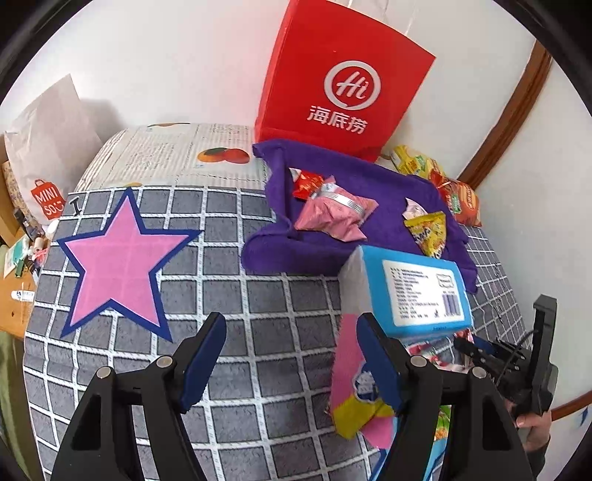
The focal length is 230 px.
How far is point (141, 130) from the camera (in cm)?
30.7
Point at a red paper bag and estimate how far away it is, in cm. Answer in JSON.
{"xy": [344, 77], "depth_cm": 23.7}
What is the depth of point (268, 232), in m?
0.21
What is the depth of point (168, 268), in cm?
20.0
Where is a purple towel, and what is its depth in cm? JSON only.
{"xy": [278, 248], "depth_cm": 21.1}
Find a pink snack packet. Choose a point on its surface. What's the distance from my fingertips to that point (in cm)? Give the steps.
Where the fingertips would meet: pixel (291, 315), depth ≈ 13.1 cm
Pink snack packet: pixel (336, 212), depth ≈ 23.9 cm
Forward = object depth − fingertip depth = 23.9 − 13.1 = 10.8 cm
Right of the fingertips ≈ 4.8 cm
Down from the fingertips ≈ -8.2 cm
Straight-line distance = √(forward² + right² + down²) = √(10.8² + 4.8² + (-8.2)²) = 14.4 cm
